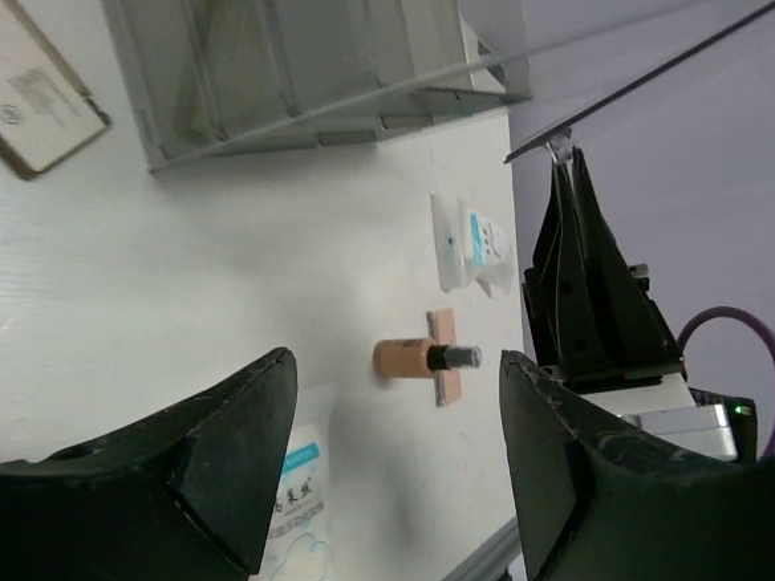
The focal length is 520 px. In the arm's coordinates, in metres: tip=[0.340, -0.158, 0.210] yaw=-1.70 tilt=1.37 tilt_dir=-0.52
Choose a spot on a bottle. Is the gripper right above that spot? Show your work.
Bottle: pixel (400, 357)
Where the gripper would land: (42, 386)
Error right in the picture ~ 0.268 m
Error up in the picture ~ 0.045 m
Picture right, in the arm's axes = (cos(yaw), sin(yaw)) = (cos(-1.70), sin(-1.70)) = (-0.129, -0.992)
Picture up, in the arm's axes = (-sin(yaw), cos(yaw)) = (0.992, -0.129)
Move = error right * picture right + error up * picture up = 0.268 * (-0.129, -0.992) + 0.045 * (0.992, -0.129) = (0.010, -0.272) m
Target = tip + move = (0.340, -0.158) + (0.010, -0.272) = (0.350, -0.430) m
Distance to move = sqrt(0.010**2 + (-0.272)**2) = 0.272 m
Lined up (within 0.02 m)? 0.272 >= 0.02, so no
